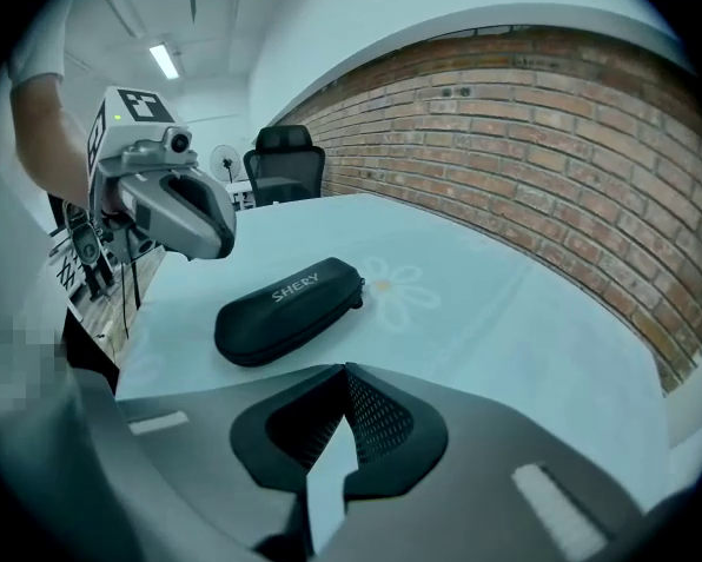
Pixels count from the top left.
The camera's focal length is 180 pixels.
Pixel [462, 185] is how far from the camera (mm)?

approx. 505 millimetres

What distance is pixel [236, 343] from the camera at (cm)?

approx. 12.2 centimetres

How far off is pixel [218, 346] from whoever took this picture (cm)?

approx. 12.6 centimetres

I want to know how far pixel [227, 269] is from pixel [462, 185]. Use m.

approx. 0.705 metres

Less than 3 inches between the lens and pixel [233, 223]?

no

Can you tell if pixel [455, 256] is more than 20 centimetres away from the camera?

yes

